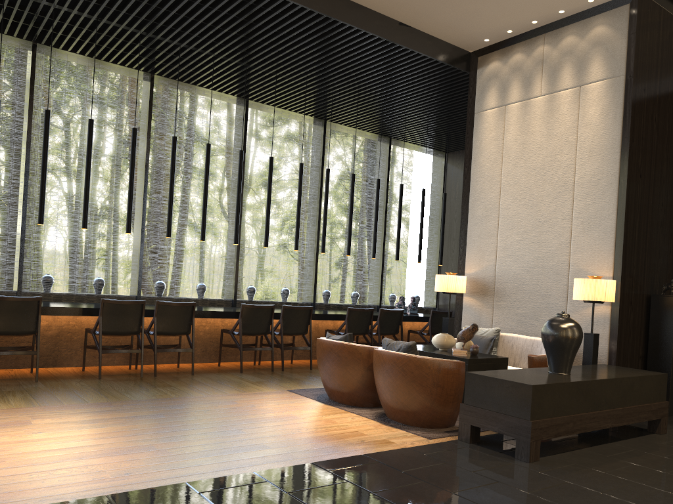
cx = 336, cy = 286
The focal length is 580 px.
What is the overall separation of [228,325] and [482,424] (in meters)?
4.37

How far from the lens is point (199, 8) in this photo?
6165mm

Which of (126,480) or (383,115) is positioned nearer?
(126,480)

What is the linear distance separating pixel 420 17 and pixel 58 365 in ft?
18.5

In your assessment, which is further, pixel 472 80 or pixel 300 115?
pixel 300 115

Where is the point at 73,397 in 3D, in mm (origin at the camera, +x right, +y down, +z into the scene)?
(-2278, 961, 5035)

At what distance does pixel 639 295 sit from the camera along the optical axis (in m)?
5.93

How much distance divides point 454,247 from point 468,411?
754 cm

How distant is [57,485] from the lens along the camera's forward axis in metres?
2.96

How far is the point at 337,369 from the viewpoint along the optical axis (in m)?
5.30

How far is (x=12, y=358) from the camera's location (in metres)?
6.24

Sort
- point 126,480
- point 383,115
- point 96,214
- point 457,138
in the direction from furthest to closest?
1. point 96,214
2. point 457,138
3. point 383,115
4. point 126,480

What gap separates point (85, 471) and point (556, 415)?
3035 millimetres

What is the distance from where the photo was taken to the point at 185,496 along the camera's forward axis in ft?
9.50

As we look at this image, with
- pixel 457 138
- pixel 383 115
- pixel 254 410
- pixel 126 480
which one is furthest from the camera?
pixel 457 138

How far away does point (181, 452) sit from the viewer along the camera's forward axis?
11.9 ft

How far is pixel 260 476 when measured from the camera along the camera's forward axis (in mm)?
3268

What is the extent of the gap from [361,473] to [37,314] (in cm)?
392

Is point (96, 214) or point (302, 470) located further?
point (96, 214)

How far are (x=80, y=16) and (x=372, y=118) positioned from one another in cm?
477

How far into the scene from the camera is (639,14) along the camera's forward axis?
573cm

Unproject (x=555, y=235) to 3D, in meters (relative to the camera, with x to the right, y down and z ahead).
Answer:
(2.38, -0.55, 6.33)

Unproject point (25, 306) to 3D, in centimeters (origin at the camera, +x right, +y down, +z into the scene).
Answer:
(-299, 19, 560)
